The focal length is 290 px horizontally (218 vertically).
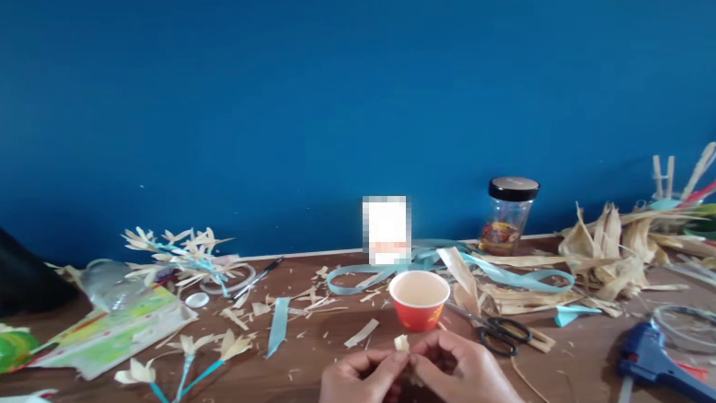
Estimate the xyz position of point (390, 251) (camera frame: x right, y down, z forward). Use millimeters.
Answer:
(60, 120, 505)

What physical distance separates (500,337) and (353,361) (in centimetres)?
19.9

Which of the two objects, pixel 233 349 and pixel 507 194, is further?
pixel 507 194

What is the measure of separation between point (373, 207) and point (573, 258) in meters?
0.351

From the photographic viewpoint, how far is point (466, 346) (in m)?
0.260

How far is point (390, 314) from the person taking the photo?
1.285ft

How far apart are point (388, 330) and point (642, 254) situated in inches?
16.86

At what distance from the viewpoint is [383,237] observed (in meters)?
0.488

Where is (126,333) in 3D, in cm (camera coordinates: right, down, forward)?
(-31.8, 24.3, 39.4)

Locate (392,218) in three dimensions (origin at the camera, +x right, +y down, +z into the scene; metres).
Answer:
(0.062, 0.041, 0.492)

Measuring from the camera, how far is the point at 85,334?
1.314 feet

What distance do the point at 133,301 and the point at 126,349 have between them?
0.119 meters

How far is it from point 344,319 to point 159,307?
291 mm

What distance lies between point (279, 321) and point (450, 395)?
0.846 feet

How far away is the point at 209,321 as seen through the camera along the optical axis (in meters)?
0.415

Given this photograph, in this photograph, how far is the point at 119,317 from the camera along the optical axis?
430 millimetres

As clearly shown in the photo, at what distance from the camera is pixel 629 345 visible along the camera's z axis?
30.6 centimetres

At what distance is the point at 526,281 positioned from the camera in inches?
16.68

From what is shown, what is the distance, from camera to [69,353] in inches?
14.59
